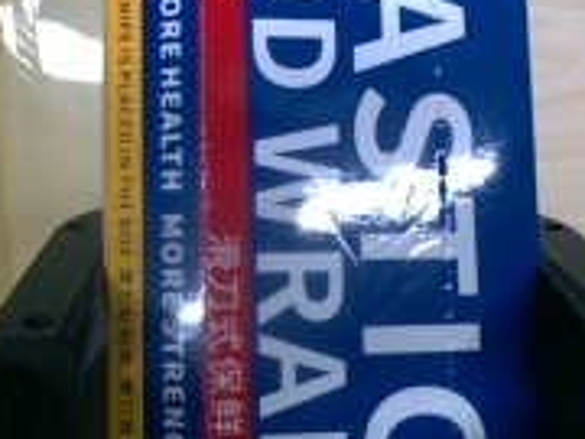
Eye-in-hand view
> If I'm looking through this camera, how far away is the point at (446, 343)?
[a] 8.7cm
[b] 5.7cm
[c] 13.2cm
[a]
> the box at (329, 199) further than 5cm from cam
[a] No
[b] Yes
[b]
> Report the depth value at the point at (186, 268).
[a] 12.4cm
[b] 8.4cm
[b]
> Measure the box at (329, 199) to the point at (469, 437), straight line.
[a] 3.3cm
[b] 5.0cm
[a]
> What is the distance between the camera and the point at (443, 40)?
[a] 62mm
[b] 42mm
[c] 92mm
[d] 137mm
[c]
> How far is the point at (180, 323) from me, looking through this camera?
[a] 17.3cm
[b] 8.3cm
[b]
